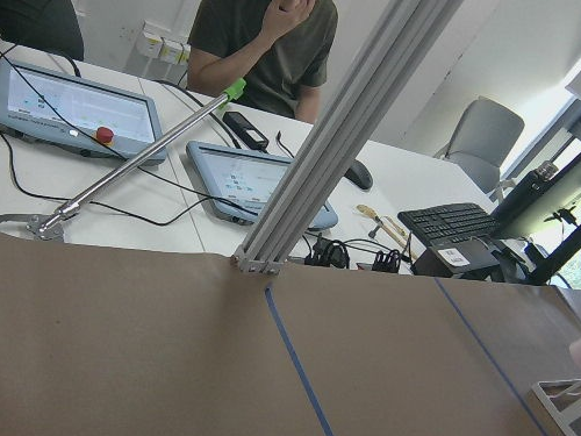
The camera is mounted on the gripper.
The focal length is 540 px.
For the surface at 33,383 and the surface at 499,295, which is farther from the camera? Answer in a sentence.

The surface at 499,295 is further away.

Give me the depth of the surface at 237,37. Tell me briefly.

Somewhere near 60.7 inches.

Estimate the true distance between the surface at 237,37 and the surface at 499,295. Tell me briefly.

roughly 38.6 inches

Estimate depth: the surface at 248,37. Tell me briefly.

61.3 inches.

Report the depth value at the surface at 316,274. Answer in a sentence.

The depth is 32.2 inches.

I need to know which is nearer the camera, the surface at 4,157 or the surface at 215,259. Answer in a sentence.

The surface at 215,259 is closer.

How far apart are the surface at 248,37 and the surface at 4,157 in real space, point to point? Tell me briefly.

roughly 35.4 inches

